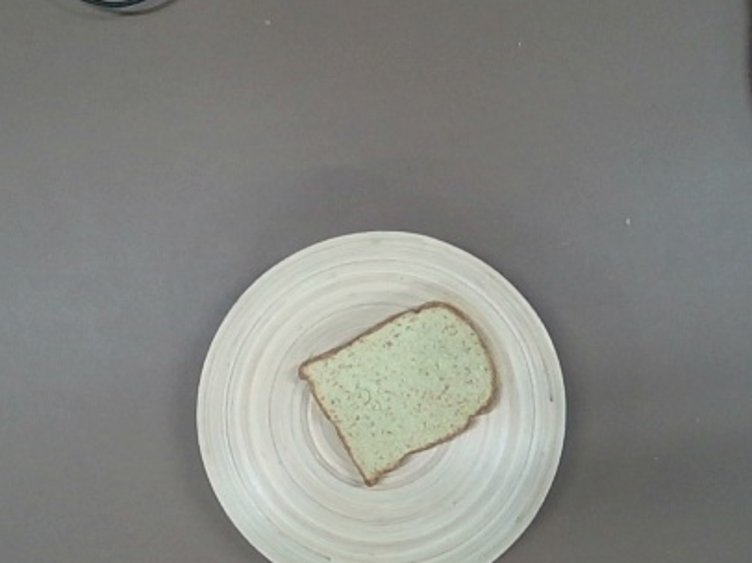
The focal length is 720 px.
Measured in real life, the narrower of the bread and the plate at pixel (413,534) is the bread.
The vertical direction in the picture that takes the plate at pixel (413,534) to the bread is up.
